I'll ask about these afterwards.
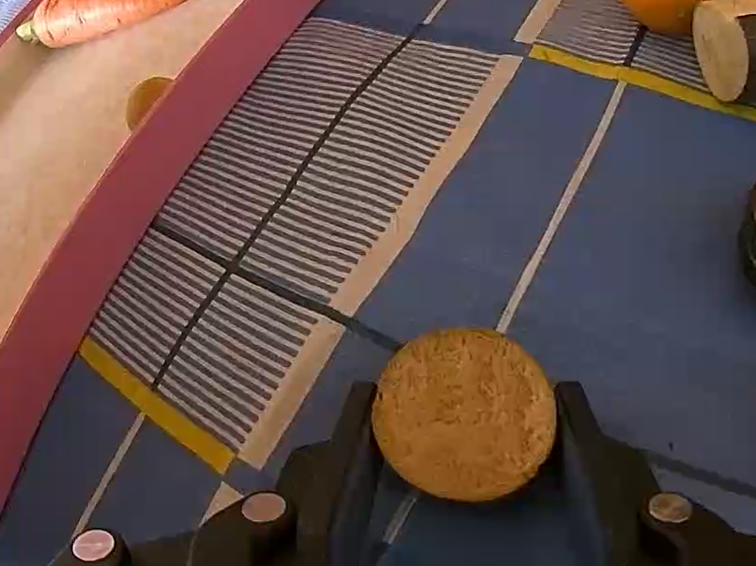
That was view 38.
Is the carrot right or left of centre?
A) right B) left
B
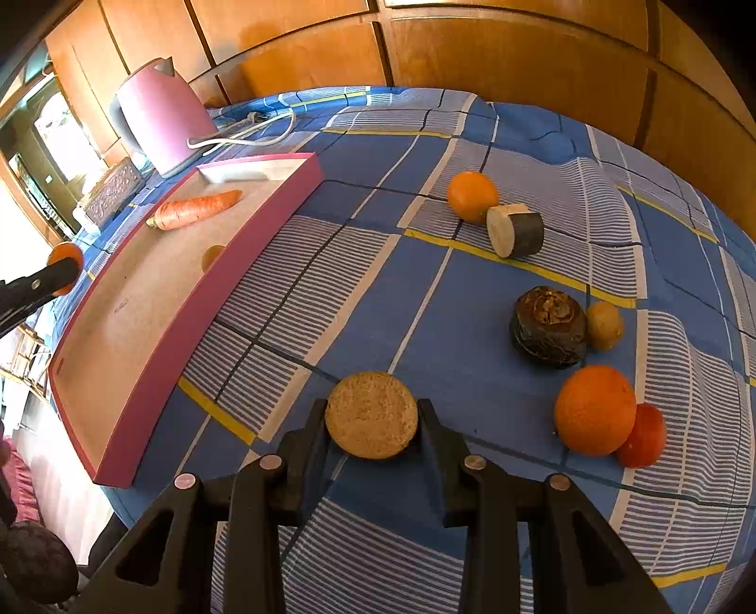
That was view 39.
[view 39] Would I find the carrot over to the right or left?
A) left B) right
A
